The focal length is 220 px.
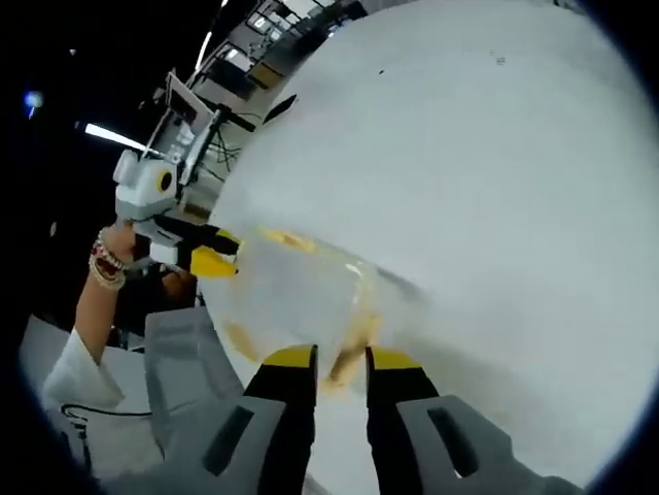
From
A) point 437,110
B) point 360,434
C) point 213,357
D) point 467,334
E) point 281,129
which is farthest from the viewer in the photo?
point 281,129

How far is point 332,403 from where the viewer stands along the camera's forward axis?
0.611 ft

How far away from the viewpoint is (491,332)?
0.12 m

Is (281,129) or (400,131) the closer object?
(400,131)

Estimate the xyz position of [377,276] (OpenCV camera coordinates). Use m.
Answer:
(0.038, 0.024, 0.200)

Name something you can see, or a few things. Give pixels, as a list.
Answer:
- container (299,294)
- yellow latch (345,373)

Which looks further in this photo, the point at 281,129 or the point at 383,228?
the point at 281,129

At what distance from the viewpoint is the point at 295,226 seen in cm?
30.3

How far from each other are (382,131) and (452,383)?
0.28 meters

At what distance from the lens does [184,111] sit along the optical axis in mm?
581

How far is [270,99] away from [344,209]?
427.8 centimetres

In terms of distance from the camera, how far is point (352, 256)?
225 mm

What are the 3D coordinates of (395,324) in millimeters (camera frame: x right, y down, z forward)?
(51, 63, 176)

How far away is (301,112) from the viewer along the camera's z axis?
0.43 m

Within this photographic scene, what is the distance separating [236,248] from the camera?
0.25 metres

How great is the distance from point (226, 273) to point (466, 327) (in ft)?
0.72

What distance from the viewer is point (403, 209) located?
20.2cm

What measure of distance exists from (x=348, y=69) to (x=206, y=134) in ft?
1.56
